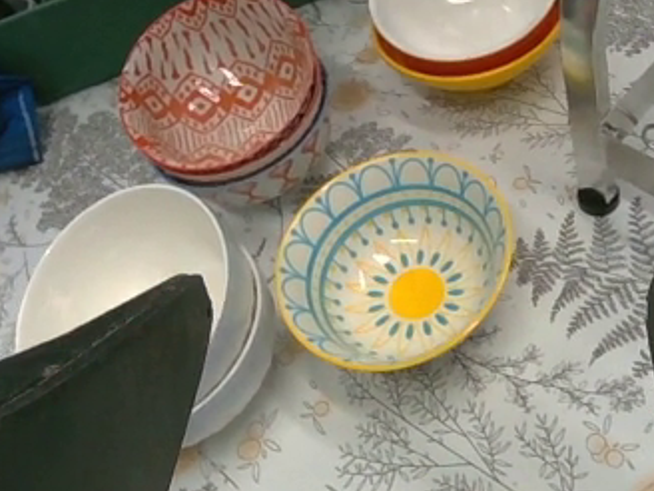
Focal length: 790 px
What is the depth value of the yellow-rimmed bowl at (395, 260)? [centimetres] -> ~43.5 centimeters
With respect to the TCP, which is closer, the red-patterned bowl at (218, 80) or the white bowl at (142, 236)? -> the white bowl
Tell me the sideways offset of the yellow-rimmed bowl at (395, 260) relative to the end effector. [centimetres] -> 2.0 centimeters left
